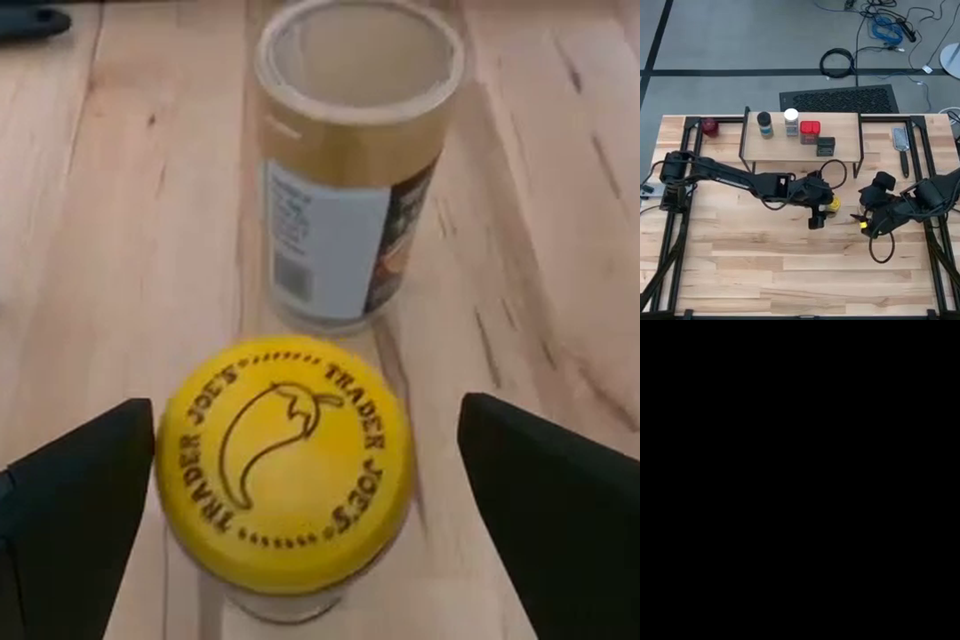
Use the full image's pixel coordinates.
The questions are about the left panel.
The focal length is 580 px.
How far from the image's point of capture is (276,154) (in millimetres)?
170

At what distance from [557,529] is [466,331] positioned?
0.174 m

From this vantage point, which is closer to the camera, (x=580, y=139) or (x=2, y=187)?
(x=2, y=187)

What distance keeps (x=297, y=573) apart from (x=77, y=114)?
29.9 centimetres

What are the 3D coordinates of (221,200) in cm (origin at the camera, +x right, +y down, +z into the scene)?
(-4.9, -5.9, 28.3)

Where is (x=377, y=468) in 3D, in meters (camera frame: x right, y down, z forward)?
(0.010, 0.027, 0.105)

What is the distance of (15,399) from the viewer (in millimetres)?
222

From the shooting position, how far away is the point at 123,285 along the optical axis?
254 millimetres

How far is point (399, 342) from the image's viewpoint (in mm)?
246

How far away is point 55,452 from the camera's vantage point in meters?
0.077

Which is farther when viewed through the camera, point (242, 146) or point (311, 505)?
point (242, 146)

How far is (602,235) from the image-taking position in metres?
0.282

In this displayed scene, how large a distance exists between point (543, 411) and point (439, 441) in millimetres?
43

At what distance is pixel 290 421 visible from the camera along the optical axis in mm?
107

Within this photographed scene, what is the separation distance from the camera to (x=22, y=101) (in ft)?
1.039

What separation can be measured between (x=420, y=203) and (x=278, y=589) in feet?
0.441

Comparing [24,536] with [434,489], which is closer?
[24,536]
